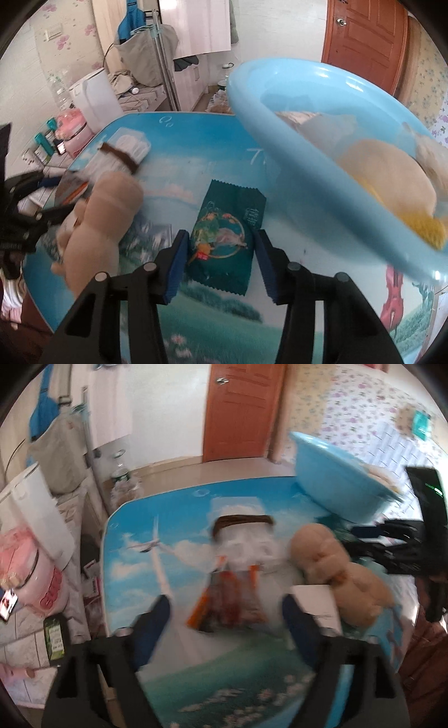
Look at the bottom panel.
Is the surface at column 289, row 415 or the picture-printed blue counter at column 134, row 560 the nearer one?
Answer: The picture-printed blue counter at column 134, row 560, it seems.
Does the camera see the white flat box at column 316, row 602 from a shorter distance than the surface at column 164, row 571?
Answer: Yes.
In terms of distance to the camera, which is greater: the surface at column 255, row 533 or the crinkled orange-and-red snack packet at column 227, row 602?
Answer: The surface at column 255, row 533 is more distant.
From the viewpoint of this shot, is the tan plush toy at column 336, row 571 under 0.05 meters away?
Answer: No.
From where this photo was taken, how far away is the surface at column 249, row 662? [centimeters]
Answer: Roughly 10.0 centimeters.
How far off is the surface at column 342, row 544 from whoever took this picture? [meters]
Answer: Looks like 0.175 meters.
